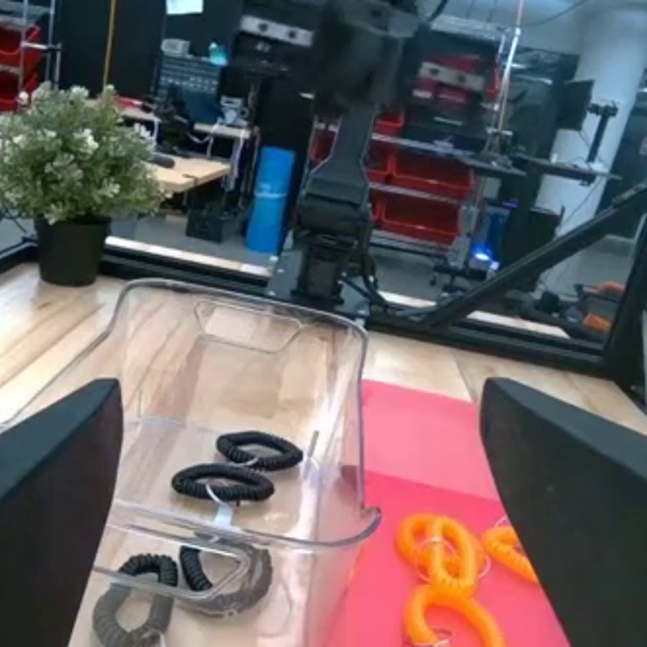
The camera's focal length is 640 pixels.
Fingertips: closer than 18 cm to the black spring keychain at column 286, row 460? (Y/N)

N

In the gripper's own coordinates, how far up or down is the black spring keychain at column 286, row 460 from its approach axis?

down: 20.8 cm

